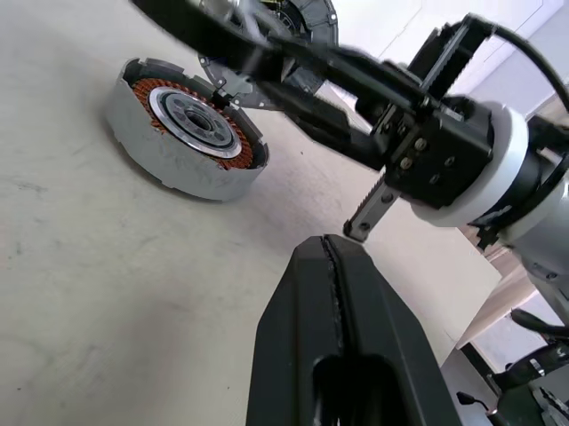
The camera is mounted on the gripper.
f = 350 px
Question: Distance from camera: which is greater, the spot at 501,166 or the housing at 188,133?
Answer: the housing at 188,133

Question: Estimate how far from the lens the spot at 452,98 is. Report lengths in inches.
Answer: 6.5 in

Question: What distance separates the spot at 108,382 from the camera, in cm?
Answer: 10.1 cm

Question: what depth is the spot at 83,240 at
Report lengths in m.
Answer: 0.127 m

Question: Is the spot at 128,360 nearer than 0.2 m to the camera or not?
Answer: yes

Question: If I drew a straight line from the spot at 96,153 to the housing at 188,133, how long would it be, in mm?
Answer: 44 mm

